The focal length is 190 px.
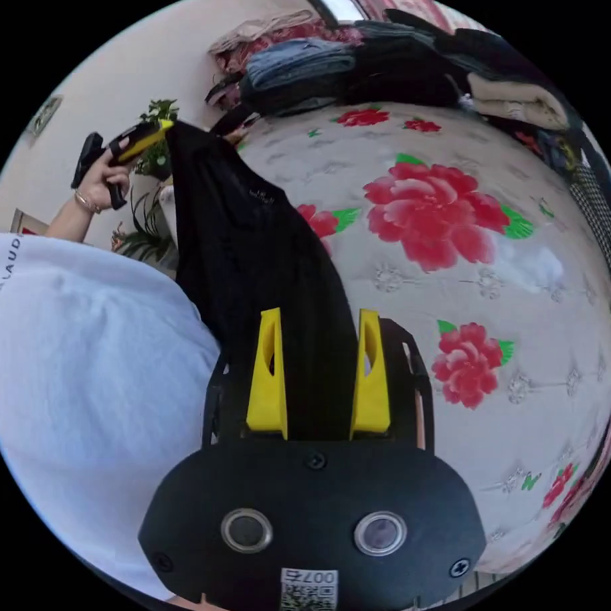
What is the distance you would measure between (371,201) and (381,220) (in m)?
0.048

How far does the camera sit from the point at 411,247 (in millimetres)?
231

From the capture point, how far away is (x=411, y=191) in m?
0.252

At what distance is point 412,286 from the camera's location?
0.712 feet

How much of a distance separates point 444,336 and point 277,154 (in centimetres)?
60.6

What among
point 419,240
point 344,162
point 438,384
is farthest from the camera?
point 344,162

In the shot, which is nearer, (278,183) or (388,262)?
(388,262)

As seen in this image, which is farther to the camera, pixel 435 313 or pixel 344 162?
pixel 344 162

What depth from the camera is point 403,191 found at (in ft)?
0.849

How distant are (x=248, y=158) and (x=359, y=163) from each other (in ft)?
1.402

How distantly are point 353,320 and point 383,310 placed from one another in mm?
41

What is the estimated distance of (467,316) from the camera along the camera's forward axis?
17.8 centimetres

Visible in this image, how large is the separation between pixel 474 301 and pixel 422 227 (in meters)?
0.127

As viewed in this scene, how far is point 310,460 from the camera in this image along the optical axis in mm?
43

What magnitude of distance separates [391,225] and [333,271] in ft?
0.379

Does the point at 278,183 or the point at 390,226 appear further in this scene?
the point at 278,183

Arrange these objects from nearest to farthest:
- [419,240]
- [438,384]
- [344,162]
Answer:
[438,384]
[419,240]
[344,162]

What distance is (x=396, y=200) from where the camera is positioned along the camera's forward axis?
26.0 centimetres

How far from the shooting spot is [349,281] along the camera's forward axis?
0.834ft

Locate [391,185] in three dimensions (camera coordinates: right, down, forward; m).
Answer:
(0.149, -0.210, 0.271)

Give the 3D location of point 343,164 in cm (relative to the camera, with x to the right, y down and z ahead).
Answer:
(7.9, -30.0, 33.1)

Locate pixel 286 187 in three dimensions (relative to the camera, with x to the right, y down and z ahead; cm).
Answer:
(-4.2, -26.4, 37.3)

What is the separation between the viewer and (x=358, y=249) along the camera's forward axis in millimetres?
262
